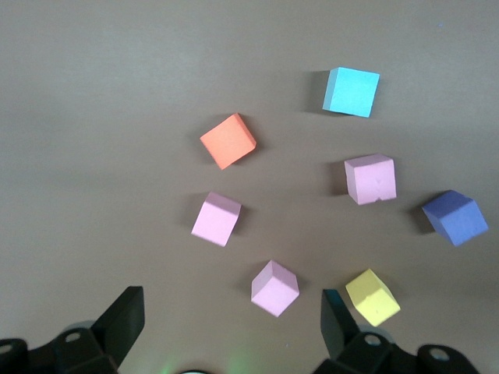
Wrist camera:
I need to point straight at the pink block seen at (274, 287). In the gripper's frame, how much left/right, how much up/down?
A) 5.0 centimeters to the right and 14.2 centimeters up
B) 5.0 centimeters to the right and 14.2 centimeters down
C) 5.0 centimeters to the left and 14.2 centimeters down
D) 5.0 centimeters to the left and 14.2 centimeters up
B) 5.0 centimeters to the right and 14.2 centimeters down
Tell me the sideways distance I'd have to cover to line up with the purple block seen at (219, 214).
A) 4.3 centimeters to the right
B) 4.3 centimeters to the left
B) 4.3 centimeters to the left
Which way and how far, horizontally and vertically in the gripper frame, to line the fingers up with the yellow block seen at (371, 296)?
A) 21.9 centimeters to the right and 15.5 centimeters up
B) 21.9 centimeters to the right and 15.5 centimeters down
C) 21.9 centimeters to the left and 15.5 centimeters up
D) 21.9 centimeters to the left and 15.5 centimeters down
B) 21.9 centimeters to the right and 15.5 centimeters down
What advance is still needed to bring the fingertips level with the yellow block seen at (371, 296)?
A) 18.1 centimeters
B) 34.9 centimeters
B) 34.9 centimeters
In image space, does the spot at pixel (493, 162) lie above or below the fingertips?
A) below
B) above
B) above
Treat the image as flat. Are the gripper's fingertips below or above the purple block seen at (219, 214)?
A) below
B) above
A) below
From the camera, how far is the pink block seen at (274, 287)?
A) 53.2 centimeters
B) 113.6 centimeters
A) 53.2 centimeters
